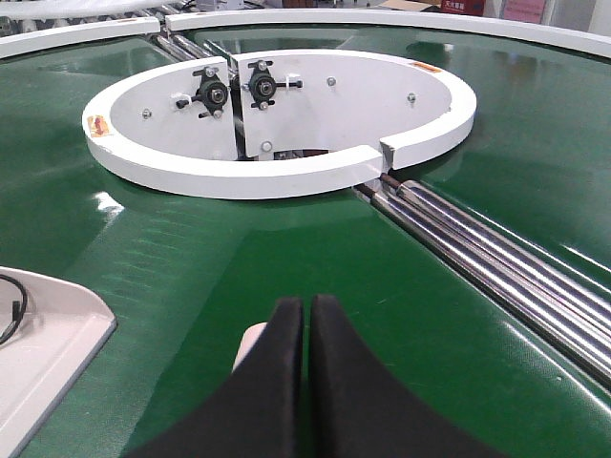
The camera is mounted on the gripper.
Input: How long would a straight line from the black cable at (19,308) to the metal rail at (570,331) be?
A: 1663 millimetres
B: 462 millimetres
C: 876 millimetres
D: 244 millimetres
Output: B
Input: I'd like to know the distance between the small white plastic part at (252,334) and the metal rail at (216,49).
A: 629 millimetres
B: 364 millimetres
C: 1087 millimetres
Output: C
